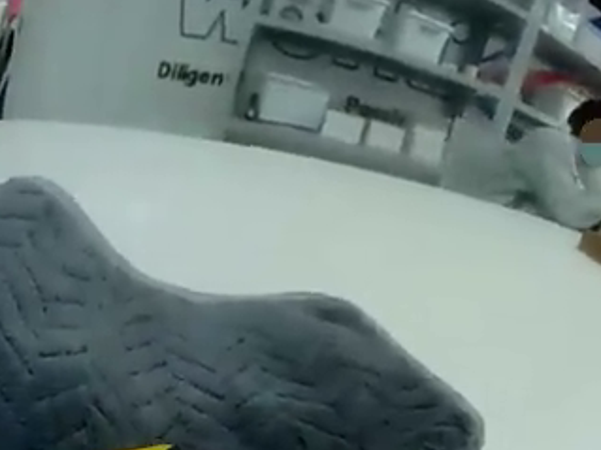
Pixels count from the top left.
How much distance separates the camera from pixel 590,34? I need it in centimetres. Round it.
About 195cm.
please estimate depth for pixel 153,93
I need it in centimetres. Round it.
About 240cm.
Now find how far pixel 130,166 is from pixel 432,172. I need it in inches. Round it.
About 80in.
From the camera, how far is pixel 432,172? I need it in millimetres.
About 2308mm.
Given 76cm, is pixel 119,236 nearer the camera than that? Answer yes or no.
Yes.
